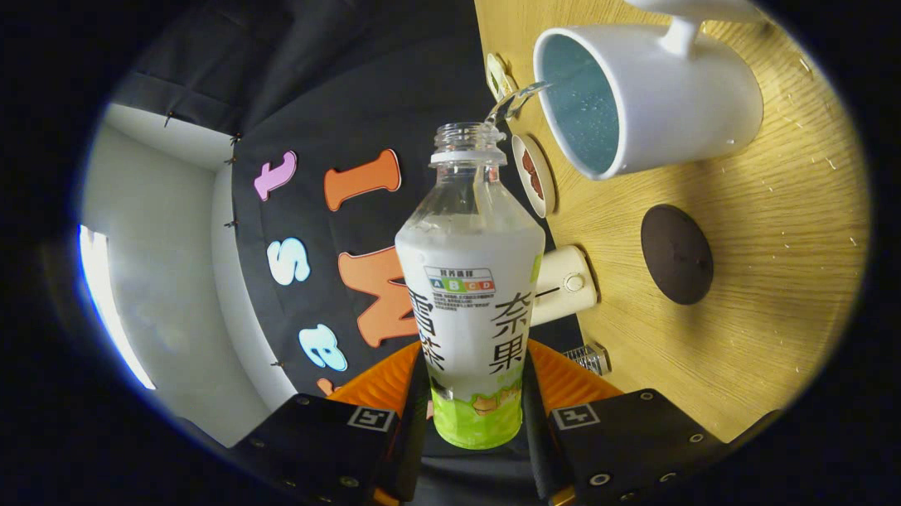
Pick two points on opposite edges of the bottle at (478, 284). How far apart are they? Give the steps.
Physical span ≈ 4.8 cm
Endpoints: (410, 299), (538, 271)
Span in pixels = √((538 - 410)² + (299 - 271)²) = 131 px
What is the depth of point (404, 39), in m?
0.781
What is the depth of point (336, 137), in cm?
82.6
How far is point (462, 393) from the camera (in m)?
0.101
